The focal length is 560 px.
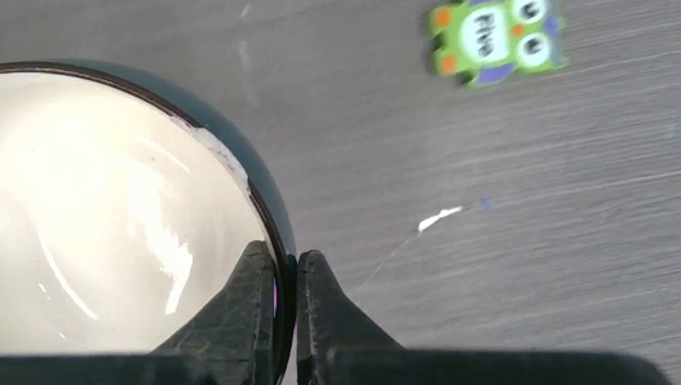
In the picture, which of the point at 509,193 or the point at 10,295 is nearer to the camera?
the point at 10,295

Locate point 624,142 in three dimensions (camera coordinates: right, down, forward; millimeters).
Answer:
(165, -29, 337)

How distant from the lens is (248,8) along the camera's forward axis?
0.320 metres

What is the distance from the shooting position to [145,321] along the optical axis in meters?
0.170

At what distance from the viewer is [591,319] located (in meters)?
0.347

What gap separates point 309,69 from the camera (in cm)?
32.5

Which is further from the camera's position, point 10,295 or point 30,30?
point 30,30

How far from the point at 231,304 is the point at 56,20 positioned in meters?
0.289

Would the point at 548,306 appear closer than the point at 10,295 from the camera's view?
No

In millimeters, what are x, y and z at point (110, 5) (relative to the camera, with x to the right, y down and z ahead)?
(-135, -109, 317)

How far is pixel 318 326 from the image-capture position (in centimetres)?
9.1

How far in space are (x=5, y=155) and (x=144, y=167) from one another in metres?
0.038

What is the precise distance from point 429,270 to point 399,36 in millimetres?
139

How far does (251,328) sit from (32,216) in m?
0.106

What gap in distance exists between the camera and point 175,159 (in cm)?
16.0

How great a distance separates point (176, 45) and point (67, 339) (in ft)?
0.667

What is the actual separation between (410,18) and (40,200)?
0.766 feet

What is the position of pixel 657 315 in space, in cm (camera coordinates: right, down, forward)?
(19.0, 7.4, 34.8)

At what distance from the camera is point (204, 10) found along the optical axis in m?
0.319

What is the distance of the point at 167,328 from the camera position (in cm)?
17.0

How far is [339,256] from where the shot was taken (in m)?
0.336
